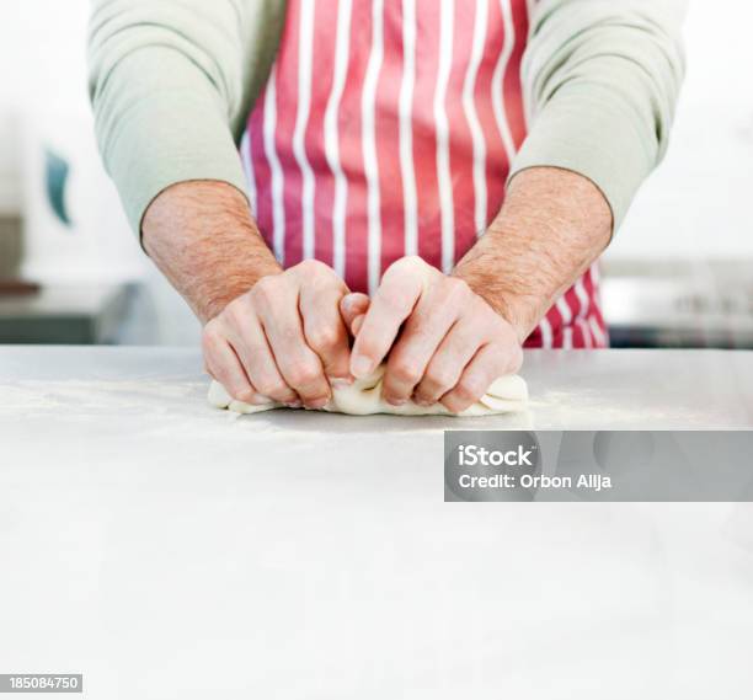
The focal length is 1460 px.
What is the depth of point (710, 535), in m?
0.767
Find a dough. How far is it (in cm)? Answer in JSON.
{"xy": [372, 400], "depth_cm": 95.4}
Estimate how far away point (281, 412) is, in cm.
97.5
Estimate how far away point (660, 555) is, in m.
0.746
